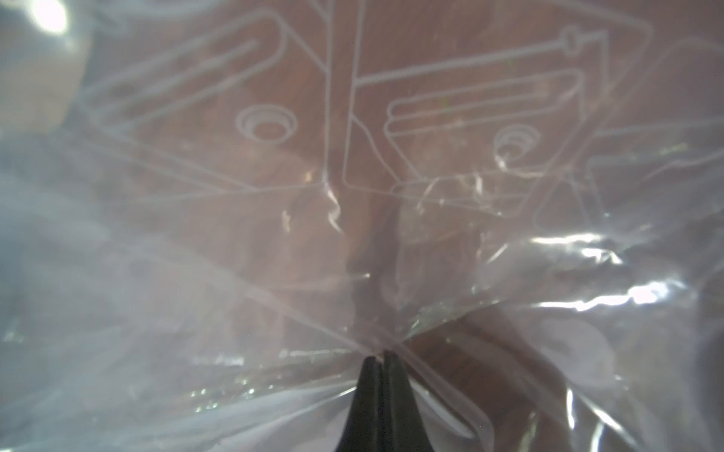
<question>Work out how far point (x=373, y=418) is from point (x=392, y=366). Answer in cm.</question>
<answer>approximately 1.8 cm</answer>
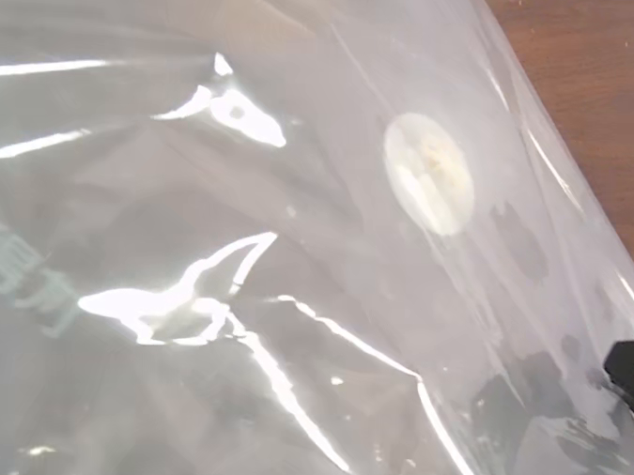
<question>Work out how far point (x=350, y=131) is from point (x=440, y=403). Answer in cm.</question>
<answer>approximately 10.2 cm</answer>
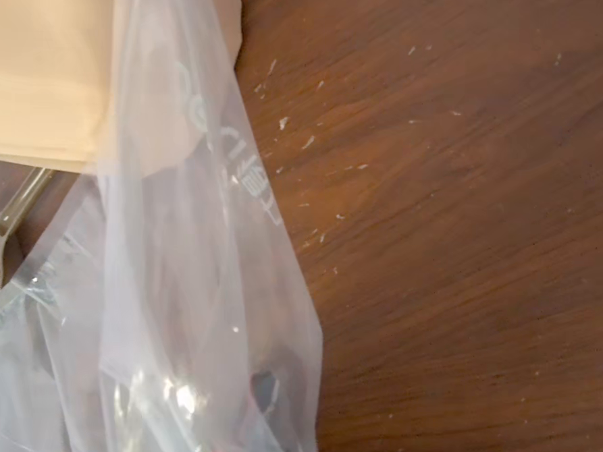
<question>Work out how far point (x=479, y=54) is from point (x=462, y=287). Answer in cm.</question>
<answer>approximately 10.4 cm</answer>
